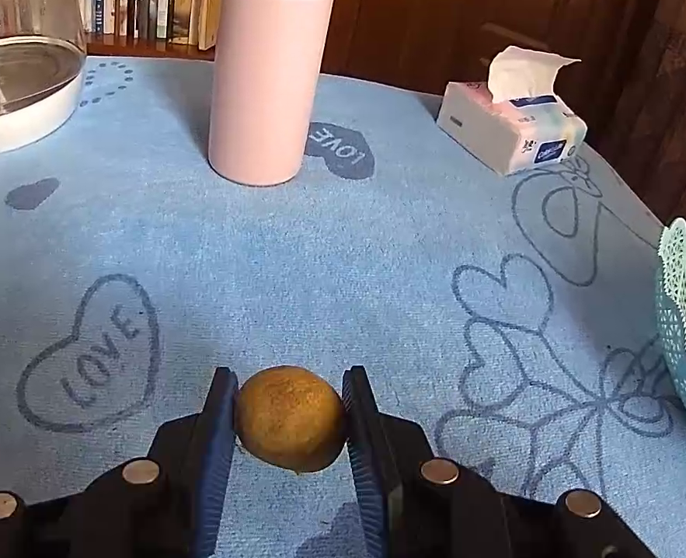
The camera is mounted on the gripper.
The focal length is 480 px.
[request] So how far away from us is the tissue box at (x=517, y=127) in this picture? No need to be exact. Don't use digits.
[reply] three hundred fifty-eight millimetres
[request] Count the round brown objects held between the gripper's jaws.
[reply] One
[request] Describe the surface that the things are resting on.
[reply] Blue cloth with heart designs
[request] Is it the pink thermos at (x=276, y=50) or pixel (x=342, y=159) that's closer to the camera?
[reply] the pink thermos at (x=276, y=50)
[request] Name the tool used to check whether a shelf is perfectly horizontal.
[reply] A spirit level
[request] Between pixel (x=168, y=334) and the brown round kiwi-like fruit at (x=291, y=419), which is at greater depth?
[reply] pixel (x=168, y=334)
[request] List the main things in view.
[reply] Round brown fruit, pink cylinder, tissue pack, teal lattice container, clear container with white base, books
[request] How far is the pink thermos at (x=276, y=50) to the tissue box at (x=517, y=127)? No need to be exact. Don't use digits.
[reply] two hundred sixteen millimetres
